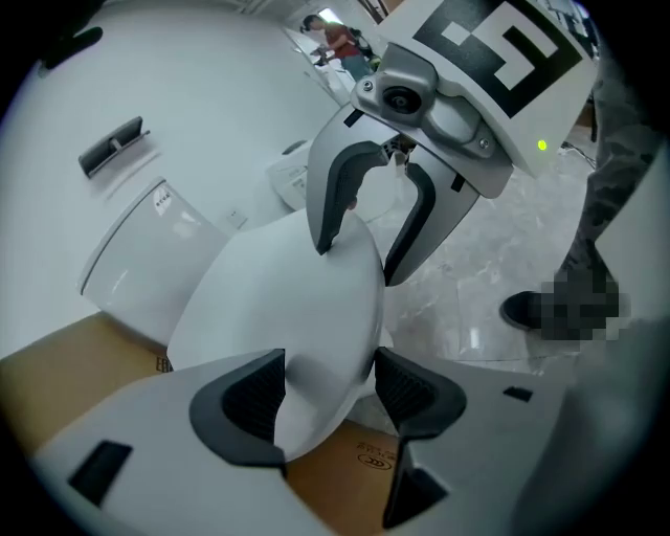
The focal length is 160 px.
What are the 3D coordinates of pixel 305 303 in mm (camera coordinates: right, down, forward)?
(-23, 27, 119)

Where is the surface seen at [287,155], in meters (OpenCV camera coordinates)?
(-0.223, -0.536, 0.637)

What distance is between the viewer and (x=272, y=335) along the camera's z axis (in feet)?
0.38

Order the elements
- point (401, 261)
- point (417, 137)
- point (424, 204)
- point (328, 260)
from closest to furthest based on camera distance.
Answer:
point (417, 137)
point (424, 204)
point (401, 261)
point (328, 260)

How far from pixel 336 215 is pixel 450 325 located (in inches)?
19.62

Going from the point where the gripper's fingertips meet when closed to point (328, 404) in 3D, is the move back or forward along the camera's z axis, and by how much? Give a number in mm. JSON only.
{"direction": "back", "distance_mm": 33}

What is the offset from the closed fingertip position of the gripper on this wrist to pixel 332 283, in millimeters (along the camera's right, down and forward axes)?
(-10, -42, 9)

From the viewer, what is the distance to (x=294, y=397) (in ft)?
0.28

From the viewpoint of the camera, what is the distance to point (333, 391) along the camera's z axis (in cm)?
8.0

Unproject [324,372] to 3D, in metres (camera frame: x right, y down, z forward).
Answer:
(-0.007, 0.065, 0.089)

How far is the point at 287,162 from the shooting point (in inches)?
25.26

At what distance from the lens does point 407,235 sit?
10.4 cm

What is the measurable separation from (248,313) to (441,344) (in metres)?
0.51

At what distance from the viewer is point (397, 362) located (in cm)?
6.9

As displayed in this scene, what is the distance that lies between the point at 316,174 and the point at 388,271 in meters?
0.09

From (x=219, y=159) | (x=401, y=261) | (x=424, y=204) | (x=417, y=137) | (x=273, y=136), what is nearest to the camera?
(x=417, y=137)

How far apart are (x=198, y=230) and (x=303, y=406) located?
485mm

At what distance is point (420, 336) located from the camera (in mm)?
441

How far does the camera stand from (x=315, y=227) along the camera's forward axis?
0.13 m

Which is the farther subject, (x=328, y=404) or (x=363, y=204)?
(x=363, y=204)

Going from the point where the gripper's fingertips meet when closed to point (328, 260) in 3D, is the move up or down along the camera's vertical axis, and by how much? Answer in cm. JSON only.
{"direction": "up", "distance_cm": 6.1}

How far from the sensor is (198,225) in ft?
1.15

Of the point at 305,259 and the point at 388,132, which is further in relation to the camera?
the point at 305,259

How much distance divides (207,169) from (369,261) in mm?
884

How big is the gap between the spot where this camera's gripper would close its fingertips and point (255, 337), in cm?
7.7

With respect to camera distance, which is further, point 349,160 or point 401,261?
point 401,261

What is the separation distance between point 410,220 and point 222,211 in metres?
0.81
